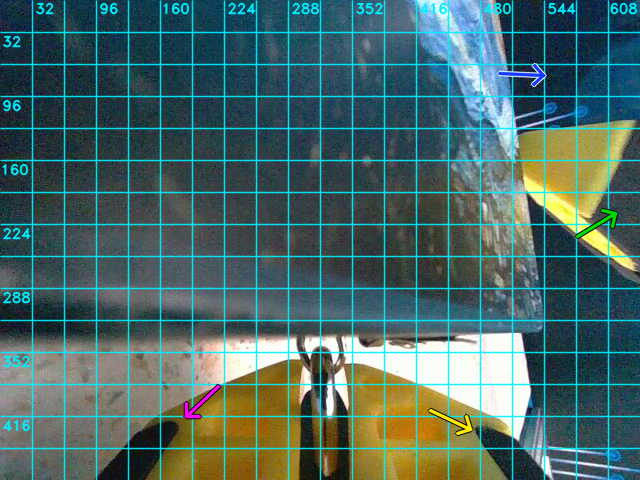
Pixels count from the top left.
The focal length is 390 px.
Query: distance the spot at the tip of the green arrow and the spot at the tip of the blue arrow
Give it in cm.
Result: 61.1
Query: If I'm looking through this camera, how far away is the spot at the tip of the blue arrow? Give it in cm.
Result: 62.5
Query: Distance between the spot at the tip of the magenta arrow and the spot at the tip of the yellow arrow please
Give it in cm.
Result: 4.6
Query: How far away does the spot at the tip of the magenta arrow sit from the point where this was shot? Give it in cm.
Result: 6.5
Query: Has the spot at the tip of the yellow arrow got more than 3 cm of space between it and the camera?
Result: Yep.
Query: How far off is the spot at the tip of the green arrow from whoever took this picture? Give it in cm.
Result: 13.5
